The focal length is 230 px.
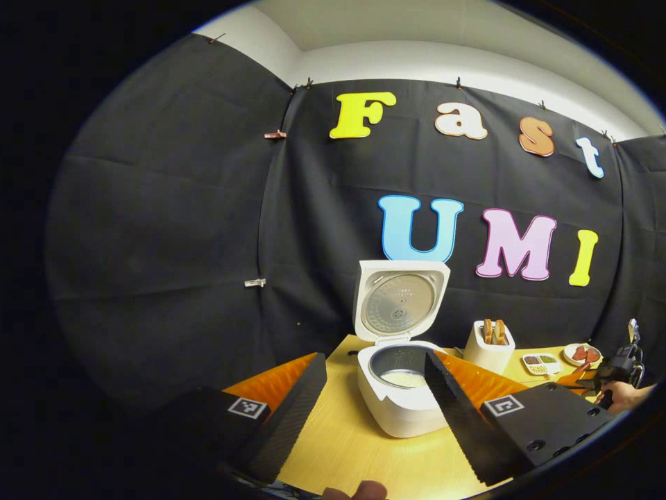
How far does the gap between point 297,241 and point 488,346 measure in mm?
865

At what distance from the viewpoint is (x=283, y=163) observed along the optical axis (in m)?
0.968

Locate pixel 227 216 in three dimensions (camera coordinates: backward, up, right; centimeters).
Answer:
(-78.6, 14.6, -41.2)

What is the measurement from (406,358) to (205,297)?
2.323 ft

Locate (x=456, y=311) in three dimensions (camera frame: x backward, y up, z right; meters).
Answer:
(-0.765, -0.286, 0.490)

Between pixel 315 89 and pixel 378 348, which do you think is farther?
pixel 315 89

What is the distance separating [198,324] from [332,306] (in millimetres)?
584

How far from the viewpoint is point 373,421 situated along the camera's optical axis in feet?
1.234

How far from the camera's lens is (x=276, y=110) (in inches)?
35.28

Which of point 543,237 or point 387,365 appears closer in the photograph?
point 387,365

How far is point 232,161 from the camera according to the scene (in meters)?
0.756

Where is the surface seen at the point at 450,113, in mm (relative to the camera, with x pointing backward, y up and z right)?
(-723, 719, 497)

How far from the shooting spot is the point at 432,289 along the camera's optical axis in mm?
519

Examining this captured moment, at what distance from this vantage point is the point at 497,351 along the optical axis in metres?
0.432

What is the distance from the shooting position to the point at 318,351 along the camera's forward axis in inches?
39.87

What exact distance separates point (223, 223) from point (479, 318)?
1.102 metres

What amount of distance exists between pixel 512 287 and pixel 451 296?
27.4cm

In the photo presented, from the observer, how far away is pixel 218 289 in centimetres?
75.5

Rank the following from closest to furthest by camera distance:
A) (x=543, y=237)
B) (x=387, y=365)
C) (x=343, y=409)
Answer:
1. (x=343, y=409)
2. (x=387, y=365)
3. (x=543, y=237)

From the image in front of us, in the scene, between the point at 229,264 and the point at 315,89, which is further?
the point at 315,89

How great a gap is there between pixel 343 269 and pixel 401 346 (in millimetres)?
454

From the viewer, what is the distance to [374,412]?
0.362 m

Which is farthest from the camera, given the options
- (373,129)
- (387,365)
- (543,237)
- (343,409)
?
(373,129)
